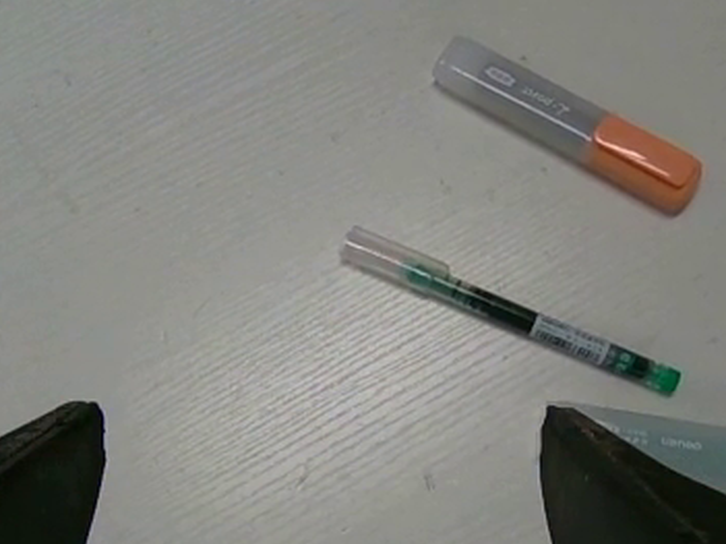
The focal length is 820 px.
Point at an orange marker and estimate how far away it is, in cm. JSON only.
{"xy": [662, 174], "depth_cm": 32.1}
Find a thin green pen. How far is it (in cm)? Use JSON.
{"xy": [373, 253], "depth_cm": 33.7}
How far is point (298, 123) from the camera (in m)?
0.355
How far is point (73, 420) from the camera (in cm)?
13.6
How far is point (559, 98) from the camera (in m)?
0.336
